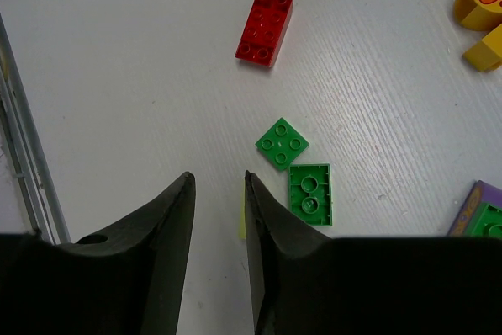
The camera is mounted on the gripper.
- To pass between the purple brick at pixel (483, 193) and the green plastic brick at pixel (282, 143) without going around either, which side of the green plastic brick at pixel (282, 143) should the fingers skim past, right or left?
- right
- To pan the camera from the green plastic brick at pixel (282, 143) toward the purple brick at pixel (483, 193), which way should it turn, right or left?
- right
- If this photo were rotated 180 degrees, would the lime green lego at pixel (486, 225) end up right of centre?
- no
- Would the NumPy slice img[:, img.shape[1] // 2:] include the lime green lego at pixel (486, 225)?
- yes
